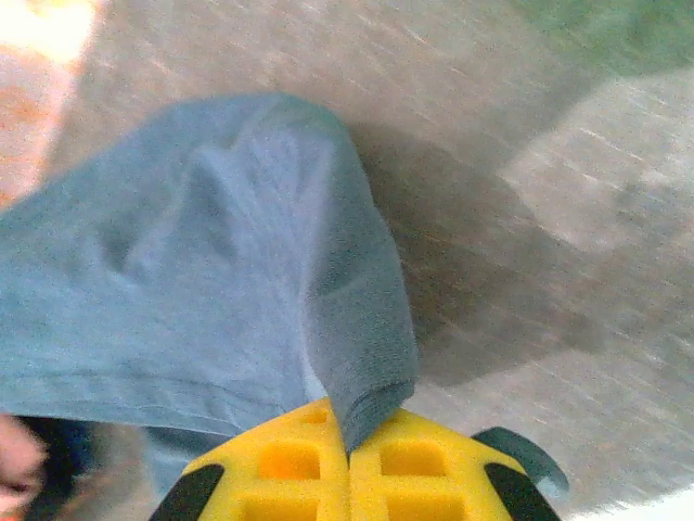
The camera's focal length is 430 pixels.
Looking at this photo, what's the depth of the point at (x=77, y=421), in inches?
Approx. 18.6 inches
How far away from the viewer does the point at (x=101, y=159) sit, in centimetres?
Approx. 31.2 centimetres
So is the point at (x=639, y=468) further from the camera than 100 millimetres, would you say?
Yep
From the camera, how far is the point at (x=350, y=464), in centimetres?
Approx. 6.5 centimetres
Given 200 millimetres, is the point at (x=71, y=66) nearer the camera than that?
Nope
